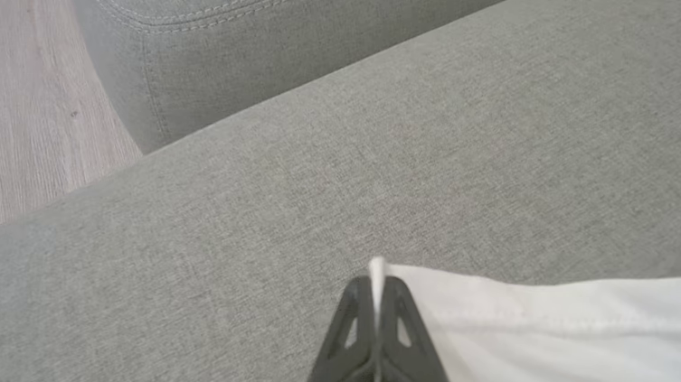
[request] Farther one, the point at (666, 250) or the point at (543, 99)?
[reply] the point at (543, 99)
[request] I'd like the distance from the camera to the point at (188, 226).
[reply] 7.5 inches
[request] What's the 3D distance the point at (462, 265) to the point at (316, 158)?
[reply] 3.2 inches
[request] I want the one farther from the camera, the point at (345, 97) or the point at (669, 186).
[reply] the point at (345, 97)
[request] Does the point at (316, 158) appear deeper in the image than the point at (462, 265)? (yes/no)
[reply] yes
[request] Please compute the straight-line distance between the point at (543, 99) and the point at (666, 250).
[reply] 3.3 inches
